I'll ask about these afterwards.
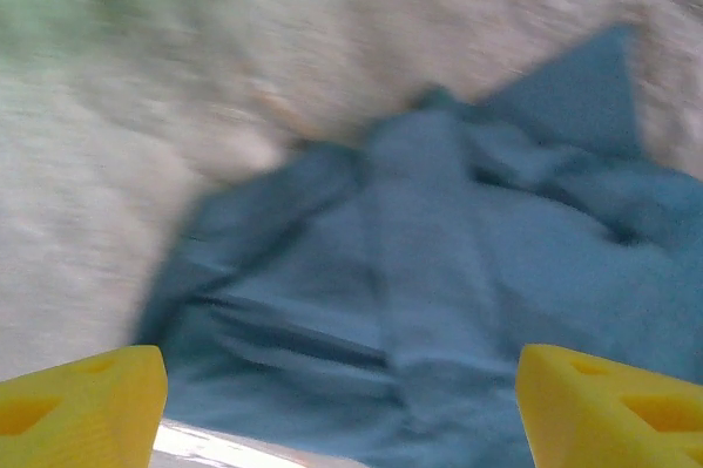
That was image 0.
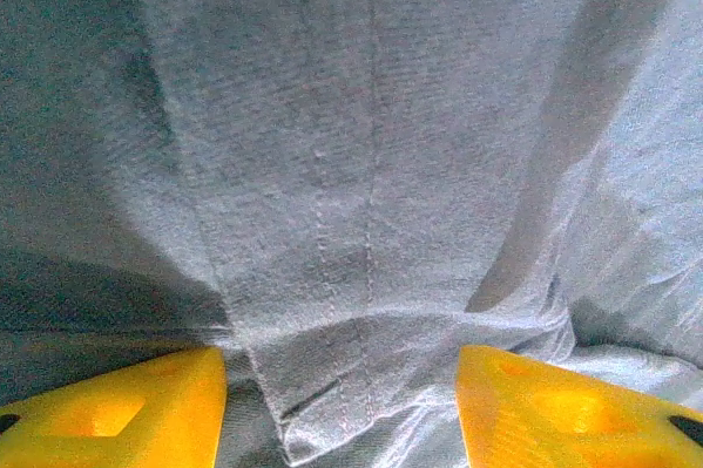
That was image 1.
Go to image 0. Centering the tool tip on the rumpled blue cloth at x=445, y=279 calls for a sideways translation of 5.9 centimetres right.
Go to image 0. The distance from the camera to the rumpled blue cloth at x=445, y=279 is 25.5 centimetres.
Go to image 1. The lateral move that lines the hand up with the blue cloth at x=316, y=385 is 0.5 centimetres left.
